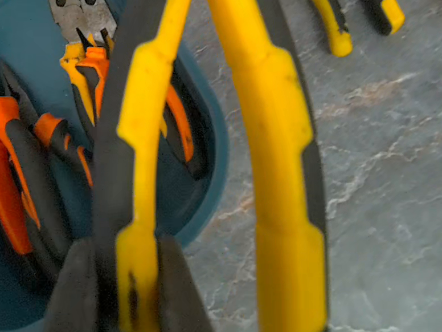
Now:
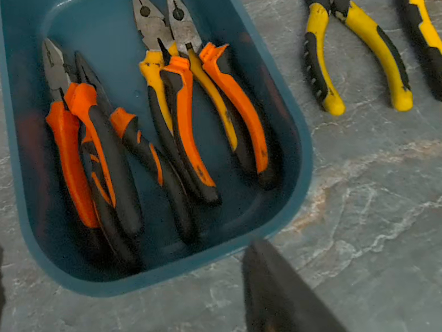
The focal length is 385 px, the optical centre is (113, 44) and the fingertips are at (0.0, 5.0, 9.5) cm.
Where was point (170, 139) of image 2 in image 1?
[96, 139]
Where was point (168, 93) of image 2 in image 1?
[90, 88]
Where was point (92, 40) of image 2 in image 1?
[15, 42]
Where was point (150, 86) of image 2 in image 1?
[73, 84]
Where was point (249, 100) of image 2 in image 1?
[169, 81]
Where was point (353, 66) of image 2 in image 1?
[289, 15]
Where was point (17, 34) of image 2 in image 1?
out of view
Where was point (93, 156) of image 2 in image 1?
[16, 175]
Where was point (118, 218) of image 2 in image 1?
[45, 241]
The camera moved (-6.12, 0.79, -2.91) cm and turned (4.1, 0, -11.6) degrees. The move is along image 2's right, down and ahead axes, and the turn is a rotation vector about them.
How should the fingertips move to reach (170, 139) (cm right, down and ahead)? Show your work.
Same point in image 1: (96, 139)
Lens distortion: small
Without the rotation = (96, 139) rotated by (-4.1, 0, 11.6) degrees = (74, 163)
Disparity in x = 74 - 170 = -96 px
Pixels from centre = 74 - 113 = -39 px
Depth = (focal length * move right - pixels from centre * move ahead) / disparity = (385 * (-6.12) - (-39) * (-2.91)) / (-96) = (-2356.2 - 113.49) / (-96) = -2469.69 / (-96) = 25.7 cm
Right of the camera: about 3.8 cm
Down from the camera: about 6.0 cm
From the fingertips = (right, down, depth) - fingertips = (3.8, 6.0, 25.7) - (0.0, 5.0, 9.5) = (3.8, 1.0, 16.2) cm
Is that point where the fingertips would close? no
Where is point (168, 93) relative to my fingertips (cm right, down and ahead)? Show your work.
Same point in image 1: (90, 88)
Lens distortion: small
Without the rotation = (90, 88) rotated by (-4.1, 0, 11.6) degrees = (78, 110)
Disparity in x = 78 - 168 = -90 px
Pixels from centre = 78 - 113 = -35 px
Depth = (focal length * move right - pixels from centre * move ahead) / disparity = (385 * (-6.12) - (-35) * (-2.91)) / (-90) = (-2356.2 - 101.85) / (-90) = -2458.05 / (-90) = 27.3 cm
Right of the camera: about 3.9 cm
Down from the camera: about 3.3 cm
From the fingertips = (right, down, depth) - fingertips = (3.9, 3.3, 27.3) - (0.0, 5.0, 9.5) = (3.9, -1.7, 17.8) cm
Is that point where the fingertips would close? no
